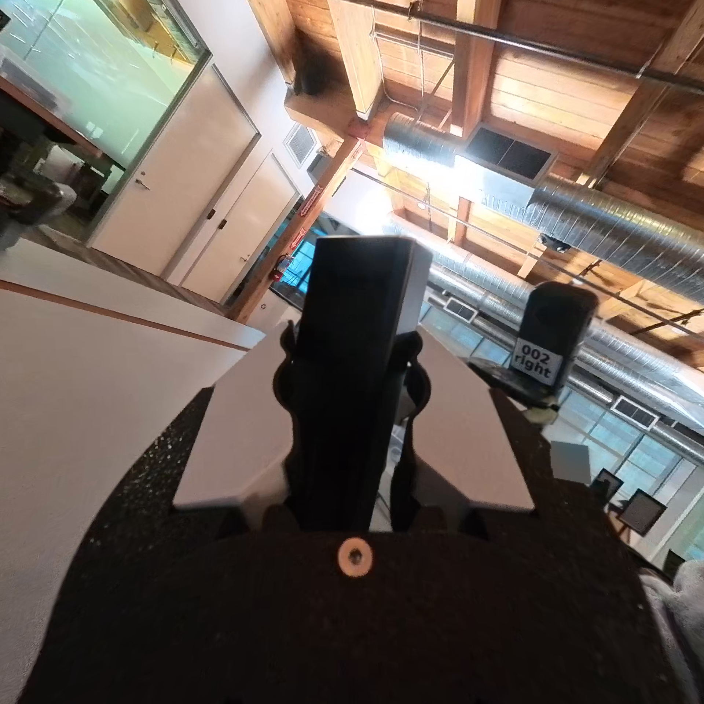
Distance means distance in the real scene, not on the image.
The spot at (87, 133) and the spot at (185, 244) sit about 5 feet from each other.
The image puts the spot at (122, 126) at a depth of 10 feet.
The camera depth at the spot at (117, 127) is 10 feet.
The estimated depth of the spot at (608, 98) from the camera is 7 feet.
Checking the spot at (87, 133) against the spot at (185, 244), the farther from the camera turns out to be the spot at (185, 244).
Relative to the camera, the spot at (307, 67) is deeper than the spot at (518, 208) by 4 feet.
